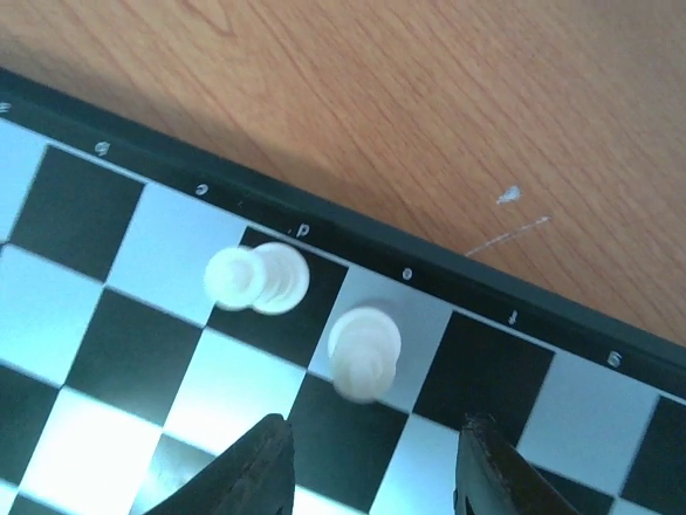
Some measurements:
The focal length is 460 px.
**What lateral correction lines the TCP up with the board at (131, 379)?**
Left by 7.1 centimetres.

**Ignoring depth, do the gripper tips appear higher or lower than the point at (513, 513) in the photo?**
Higher.

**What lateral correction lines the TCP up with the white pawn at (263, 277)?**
Left by 2.3 centimetres.

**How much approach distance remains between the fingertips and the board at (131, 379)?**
~3.2 centimetres.

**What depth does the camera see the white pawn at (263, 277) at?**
~9.1 centimetres.

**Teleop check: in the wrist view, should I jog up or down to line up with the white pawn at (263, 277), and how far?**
Up by 3.3 centimetres.

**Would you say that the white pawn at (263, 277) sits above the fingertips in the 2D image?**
Yes.

